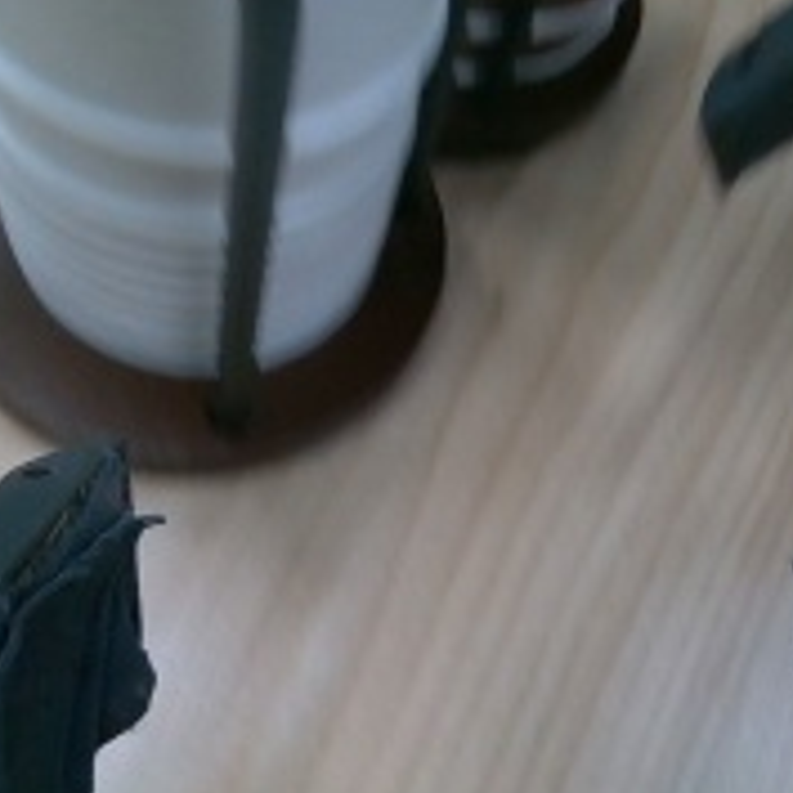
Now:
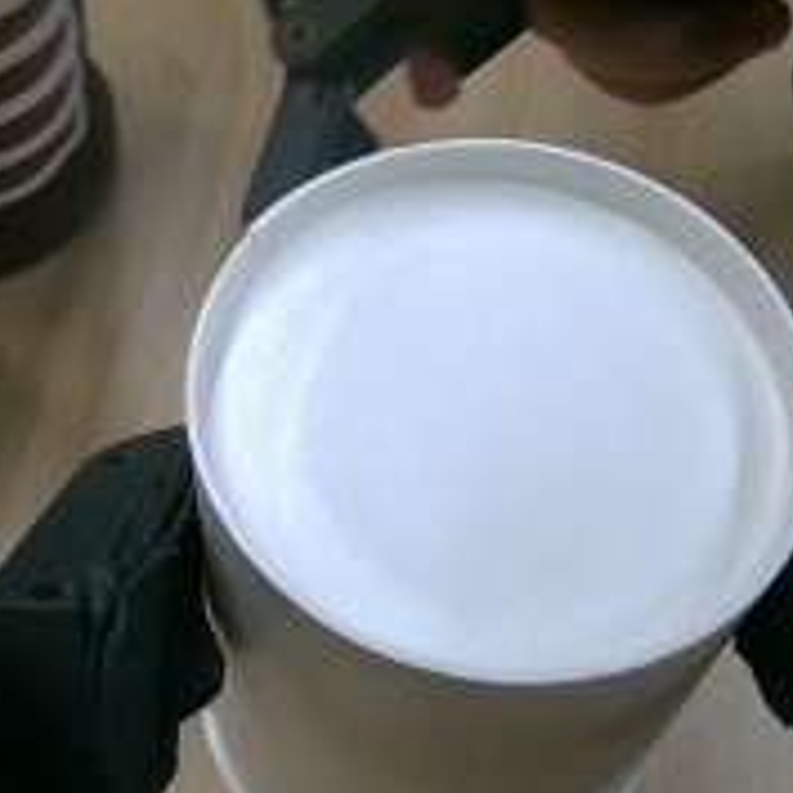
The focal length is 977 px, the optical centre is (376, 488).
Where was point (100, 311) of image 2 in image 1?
[581, 226]
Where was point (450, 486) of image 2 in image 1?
out of view
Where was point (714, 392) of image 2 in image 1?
out of view
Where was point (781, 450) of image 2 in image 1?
out of view
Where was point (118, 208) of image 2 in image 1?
[617, 117]
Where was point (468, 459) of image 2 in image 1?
out of view
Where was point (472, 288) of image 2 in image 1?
out of view
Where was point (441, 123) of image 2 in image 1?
out of view
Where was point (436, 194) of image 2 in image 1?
out of view
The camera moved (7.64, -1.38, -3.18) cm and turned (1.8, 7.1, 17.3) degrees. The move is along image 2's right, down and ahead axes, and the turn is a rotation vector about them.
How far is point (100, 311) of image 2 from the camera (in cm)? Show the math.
In image 1: (581, 226)
Lens distortion: small
Without the rotation = (581, 226) rotated by (-1.8, -7.1, -17.3) degrees = (378, 231)
Parallax in x = 378 - 100 = 278 px
Pixels from centre = 378 - 376 = 2 px
Depth = (focal length * move right - pixels from centre * move ahead) / parallax = (977 * 7.64 - 2 * (-3.18)) / 278 = (7464.28 - (-6.36)) / 278 = 7470.64 / 278 = 26.9 cm
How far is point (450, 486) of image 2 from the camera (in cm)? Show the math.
In image 1: out of view, so can't triangulate
Depth: about 8.3 cm
